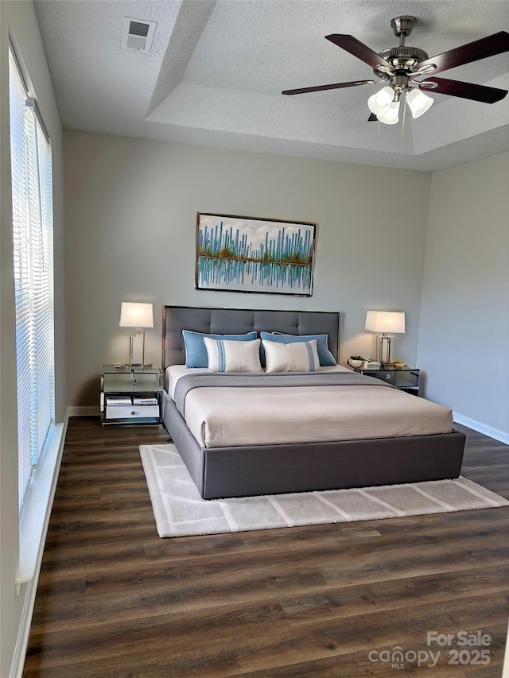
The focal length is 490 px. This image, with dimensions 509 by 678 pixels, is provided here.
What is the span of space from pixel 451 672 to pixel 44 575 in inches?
69.5

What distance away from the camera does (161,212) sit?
4.89m

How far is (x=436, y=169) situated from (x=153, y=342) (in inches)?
144

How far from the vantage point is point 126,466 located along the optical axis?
11.8 feet

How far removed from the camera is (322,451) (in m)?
3.23

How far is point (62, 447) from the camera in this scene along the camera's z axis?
3826 millimetres

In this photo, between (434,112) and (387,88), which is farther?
(434,112)

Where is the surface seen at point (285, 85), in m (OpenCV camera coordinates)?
(0.25, -2.10, 4.06)

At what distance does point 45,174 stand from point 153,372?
2.03 m

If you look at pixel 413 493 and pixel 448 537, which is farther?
pixel 413 493

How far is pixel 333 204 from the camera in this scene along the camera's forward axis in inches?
212

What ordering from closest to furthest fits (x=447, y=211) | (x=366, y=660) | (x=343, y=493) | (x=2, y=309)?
(x=2, y=309) < (x=366, y=660) < (x=343, y=493) < (x=447, y=211)

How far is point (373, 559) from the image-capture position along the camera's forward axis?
2539mm

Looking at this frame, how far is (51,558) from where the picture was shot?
2.40m

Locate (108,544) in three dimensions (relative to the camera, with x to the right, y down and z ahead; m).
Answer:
(-0.76, 1.07, 2.54)

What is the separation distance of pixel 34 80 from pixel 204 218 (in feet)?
8.49

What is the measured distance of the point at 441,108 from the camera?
442 centimetres

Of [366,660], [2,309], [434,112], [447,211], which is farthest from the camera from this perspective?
[447,211]

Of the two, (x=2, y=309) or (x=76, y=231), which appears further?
(x=76, y=231)

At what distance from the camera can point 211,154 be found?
4.93 metres

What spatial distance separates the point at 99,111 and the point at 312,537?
360 cm

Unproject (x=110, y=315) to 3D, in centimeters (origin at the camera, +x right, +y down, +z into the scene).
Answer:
(-143, -24, 486)

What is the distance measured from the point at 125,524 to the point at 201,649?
3.43 ft
